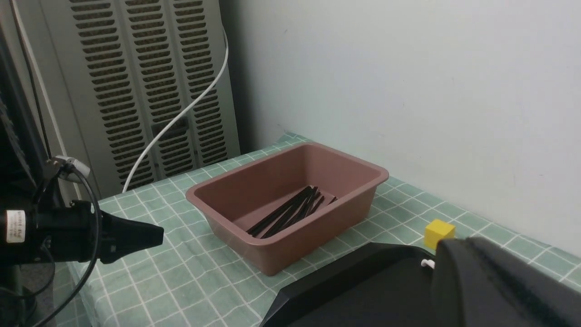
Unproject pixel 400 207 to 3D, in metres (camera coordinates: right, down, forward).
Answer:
(0.214, 0.078, 0.801)

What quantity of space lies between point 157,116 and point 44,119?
28.6cm

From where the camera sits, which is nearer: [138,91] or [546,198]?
[546,198]

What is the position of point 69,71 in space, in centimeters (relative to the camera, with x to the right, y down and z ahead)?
(-53.8, -23.4, 100.9)

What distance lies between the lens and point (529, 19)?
0.60 metres

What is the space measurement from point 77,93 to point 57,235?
2.243 ft

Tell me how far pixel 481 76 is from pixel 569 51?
136 millimetres

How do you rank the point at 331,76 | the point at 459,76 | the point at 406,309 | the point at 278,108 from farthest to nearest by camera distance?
the point at 278,108, the point at 331,76, the point at 459,76, the point at 406,309

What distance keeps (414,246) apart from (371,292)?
0.405 feet

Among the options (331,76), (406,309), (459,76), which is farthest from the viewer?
(331,76)

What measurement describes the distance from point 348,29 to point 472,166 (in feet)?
1.31

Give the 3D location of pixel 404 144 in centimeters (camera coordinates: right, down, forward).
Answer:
(24.2, -4.9, 87.2)

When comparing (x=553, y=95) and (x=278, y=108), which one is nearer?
(x=553, y=95)

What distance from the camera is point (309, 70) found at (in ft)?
3.54

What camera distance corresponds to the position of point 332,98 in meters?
1.03

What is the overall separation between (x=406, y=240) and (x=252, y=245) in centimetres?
27.7

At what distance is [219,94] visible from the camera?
131.8 centimetres

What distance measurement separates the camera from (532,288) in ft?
0.30

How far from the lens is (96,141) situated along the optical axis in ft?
3.60

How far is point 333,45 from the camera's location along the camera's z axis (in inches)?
38.17

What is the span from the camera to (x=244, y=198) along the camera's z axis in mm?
819

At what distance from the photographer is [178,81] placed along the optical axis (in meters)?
1.21

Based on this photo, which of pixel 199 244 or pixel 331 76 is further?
pixel 331 76
